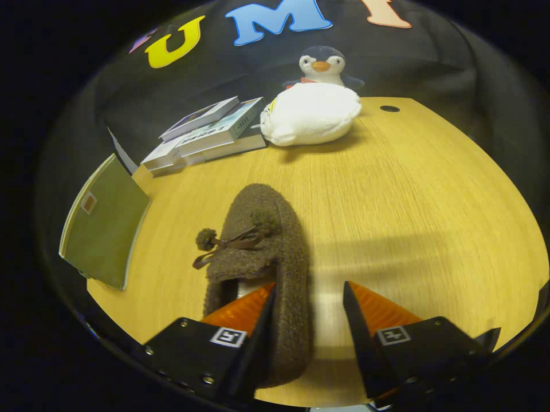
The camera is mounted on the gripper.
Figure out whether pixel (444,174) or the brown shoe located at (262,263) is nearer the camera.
the brown shoe located at (262,263)

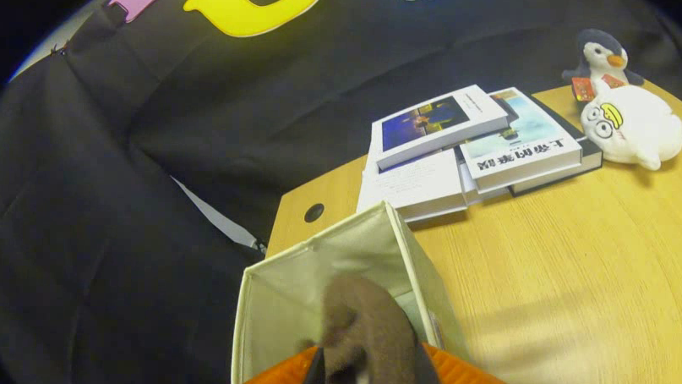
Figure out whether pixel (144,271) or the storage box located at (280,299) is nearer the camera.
the storage box located at (280,299)

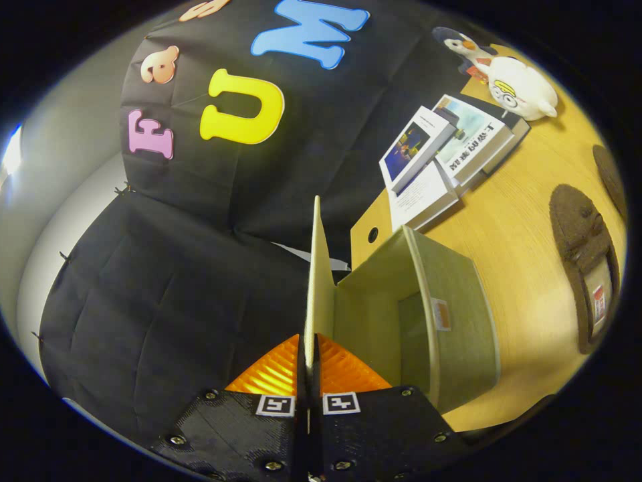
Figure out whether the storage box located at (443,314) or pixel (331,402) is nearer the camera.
pixel (331,402)

